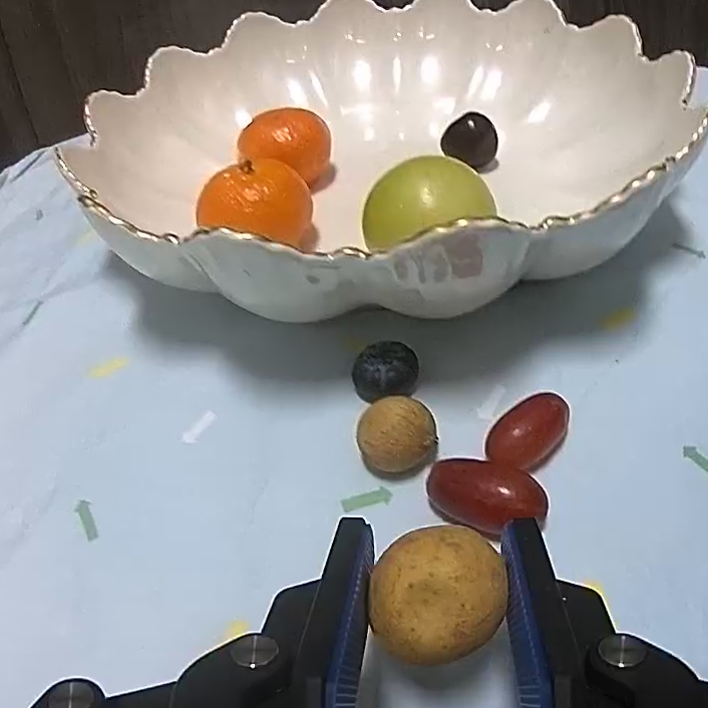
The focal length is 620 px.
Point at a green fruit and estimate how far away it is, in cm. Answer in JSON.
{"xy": [423, 194], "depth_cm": 19.9}
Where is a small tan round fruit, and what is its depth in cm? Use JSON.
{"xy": [440, 592], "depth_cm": 10.1}
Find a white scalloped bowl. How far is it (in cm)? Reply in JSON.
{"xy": [602, 130], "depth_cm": 28.5}
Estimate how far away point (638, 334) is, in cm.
21.6
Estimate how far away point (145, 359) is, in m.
0.215
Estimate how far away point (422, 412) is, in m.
0.177
